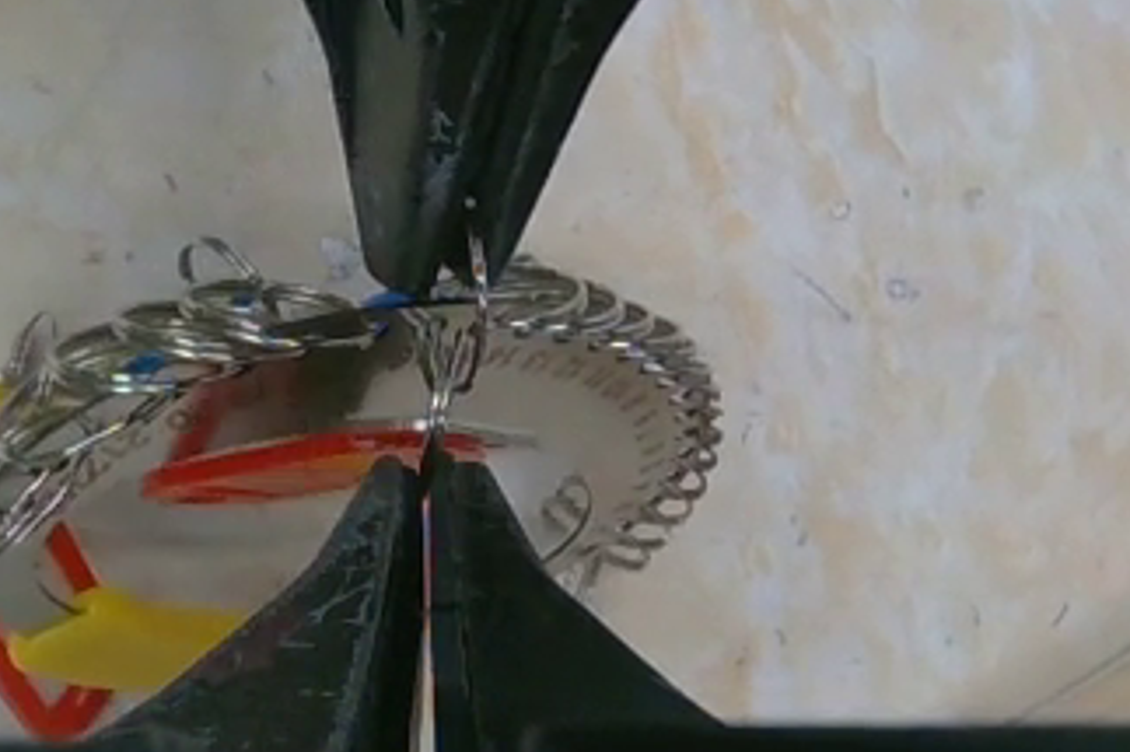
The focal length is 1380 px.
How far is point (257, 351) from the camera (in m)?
0.15
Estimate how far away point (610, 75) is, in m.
0.29
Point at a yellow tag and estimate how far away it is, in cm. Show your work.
Pixel: (127, 641)
Opposite edges: (113, 686), (130, 596)
Size in pixels = sqrt((130 - 113)**2 + (686 - 596)**2) = 92 px
Actual size ~ 1.2 cm
Distance from the camera = focal length * actual size / size in pixels = 1380 * 1.2 / 92 = 18.0 cm
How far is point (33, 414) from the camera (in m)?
0.15
